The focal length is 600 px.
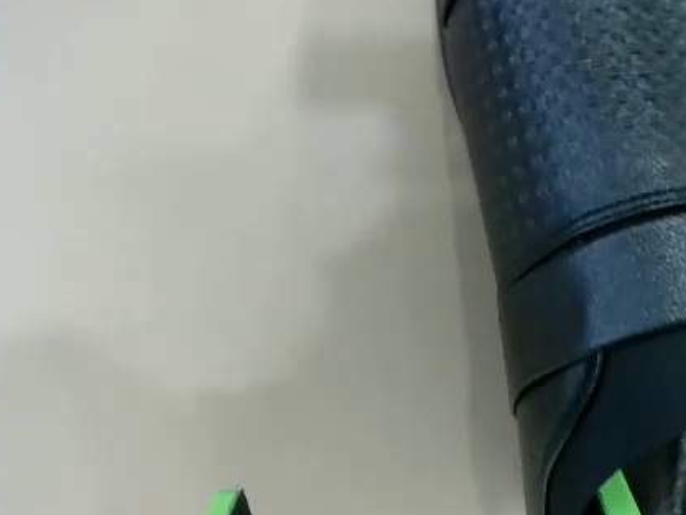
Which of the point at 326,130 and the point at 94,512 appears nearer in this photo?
the point at 326,130

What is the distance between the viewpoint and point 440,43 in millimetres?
172

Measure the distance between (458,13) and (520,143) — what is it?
4.3 cm

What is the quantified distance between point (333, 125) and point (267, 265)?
0.049 metres

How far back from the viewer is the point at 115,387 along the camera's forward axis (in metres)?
0.206

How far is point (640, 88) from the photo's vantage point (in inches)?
4.41

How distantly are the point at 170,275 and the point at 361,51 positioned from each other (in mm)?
94

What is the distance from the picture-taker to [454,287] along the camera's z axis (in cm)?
18.9

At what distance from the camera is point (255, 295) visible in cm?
19.4

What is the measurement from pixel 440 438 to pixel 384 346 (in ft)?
0.133

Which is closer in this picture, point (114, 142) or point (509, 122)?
point (509, 122)

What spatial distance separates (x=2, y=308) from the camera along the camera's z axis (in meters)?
0.203

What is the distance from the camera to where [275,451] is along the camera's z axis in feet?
0.682

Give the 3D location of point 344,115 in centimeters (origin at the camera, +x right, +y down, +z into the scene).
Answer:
(0.0, -4.3, 17.9)

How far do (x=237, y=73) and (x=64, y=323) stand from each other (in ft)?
0.352

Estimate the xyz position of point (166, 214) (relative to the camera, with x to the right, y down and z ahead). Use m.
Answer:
(-0.057, -0.015, 0.190)

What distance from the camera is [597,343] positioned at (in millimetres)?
103

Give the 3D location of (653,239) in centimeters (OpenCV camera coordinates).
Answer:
(5.7, -0.4, 10.1)

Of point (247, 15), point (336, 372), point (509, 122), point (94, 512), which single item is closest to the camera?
point (509, 122)

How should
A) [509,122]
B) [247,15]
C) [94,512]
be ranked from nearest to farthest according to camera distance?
[509,122] < [247,15] < [94,512]

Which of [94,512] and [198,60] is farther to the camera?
[94,512]

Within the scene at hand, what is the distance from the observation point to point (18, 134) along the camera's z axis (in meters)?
0.187

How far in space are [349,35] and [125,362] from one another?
134mm
